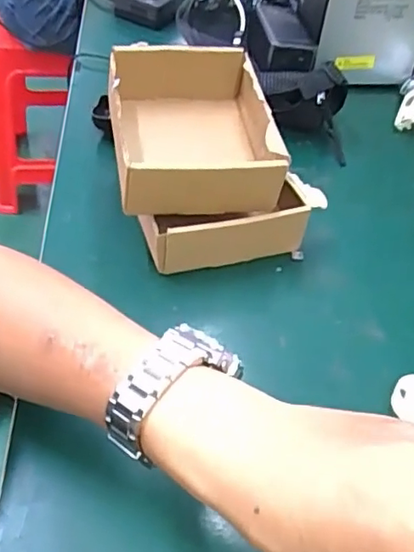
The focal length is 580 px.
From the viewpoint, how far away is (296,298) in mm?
502

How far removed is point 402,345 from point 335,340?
0.176 ft

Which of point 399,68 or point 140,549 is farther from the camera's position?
point 399,68

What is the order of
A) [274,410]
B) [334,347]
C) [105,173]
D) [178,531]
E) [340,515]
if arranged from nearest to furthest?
[340,515], [274,410], [178,531], [334,347], [105,173]

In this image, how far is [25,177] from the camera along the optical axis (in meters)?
1.476

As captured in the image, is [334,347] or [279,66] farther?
[279,66]

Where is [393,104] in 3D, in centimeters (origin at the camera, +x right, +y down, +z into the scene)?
(21.8, -20.1, 71.3)

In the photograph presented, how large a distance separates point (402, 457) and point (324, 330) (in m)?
0.246

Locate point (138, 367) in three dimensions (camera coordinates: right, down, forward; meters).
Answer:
(-0.035, 0.047, 0.296)

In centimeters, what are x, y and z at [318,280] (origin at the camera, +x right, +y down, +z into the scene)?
(9.6, 0.4, 51.6)

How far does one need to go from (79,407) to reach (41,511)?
94 mm

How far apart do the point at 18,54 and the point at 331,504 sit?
1.269 m

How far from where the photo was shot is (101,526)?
37.1cm

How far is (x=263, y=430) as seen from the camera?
267 mm

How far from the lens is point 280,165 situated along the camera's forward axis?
0.471 m

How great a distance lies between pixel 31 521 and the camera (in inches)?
14.33

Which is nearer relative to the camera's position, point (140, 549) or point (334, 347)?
point (140, 549)

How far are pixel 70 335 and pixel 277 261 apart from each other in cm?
25.4

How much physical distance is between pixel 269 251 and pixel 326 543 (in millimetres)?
315

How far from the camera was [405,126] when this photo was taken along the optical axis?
0.678 m

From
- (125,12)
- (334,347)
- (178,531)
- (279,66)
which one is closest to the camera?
(178,531)

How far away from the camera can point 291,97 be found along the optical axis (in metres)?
0.629

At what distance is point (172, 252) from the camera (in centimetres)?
48.6
